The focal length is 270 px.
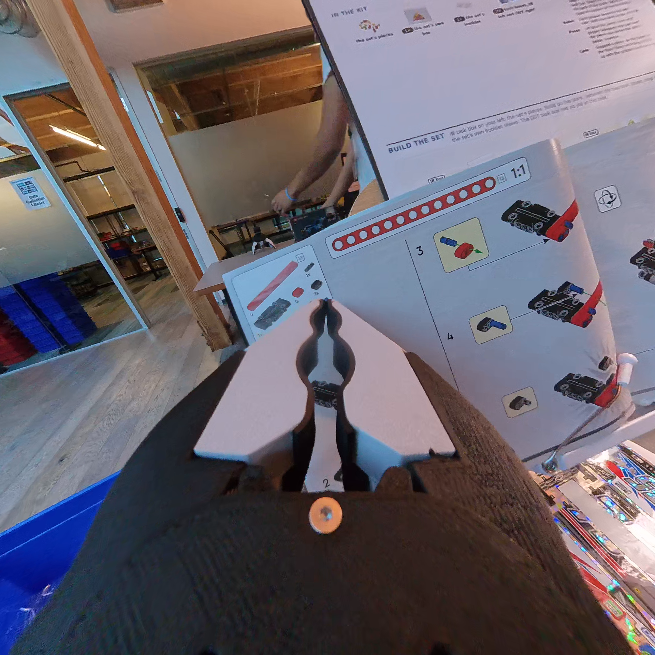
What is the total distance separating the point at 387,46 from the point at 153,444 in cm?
28.6

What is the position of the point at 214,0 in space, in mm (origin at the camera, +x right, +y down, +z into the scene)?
(-1004, -2915, 2447)

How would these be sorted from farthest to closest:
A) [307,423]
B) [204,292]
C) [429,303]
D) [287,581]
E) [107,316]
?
[107,316] → [204,292] → [429,303] → [307,423] → [287,581]

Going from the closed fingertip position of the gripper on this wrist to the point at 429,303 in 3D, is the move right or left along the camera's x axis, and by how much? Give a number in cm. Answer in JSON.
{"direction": "right", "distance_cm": 6.4}

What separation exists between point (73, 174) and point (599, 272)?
5524mm

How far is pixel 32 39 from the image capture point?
89.02 inches

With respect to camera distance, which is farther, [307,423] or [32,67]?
[32,67]

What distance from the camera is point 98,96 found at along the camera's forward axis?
1.62m

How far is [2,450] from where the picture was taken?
190.1 cm

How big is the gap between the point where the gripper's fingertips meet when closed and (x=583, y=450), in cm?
20.0

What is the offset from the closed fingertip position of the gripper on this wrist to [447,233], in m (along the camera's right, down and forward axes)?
(0.073, -0.043, 0.015)

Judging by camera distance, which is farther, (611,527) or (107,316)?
(107,316)

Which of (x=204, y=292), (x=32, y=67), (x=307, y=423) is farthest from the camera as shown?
(x=32, y=67)

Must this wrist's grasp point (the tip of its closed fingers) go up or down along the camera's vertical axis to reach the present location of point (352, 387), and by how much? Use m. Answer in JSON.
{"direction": "down", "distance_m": 0.032}

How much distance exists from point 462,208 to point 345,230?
72mm

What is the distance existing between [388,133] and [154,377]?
262.3 centimetres

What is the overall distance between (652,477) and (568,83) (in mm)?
390

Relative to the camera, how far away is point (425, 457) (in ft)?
0.21

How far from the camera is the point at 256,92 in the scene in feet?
10.59

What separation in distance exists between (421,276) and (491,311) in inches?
2.01

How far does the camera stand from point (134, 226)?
184.52 inches

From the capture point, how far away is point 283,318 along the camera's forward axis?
171mm

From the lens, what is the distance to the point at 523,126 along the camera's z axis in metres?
0.20

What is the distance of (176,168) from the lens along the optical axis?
2892 mm

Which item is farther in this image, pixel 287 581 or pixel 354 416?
pixel 354 416

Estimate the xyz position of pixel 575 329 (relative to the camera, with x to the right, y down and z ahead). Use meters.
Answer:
(0.160, 0.001, 0.177)

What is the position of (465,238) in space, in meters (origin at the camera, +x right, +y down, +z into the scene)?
(0.085, -0.054, 0.168)
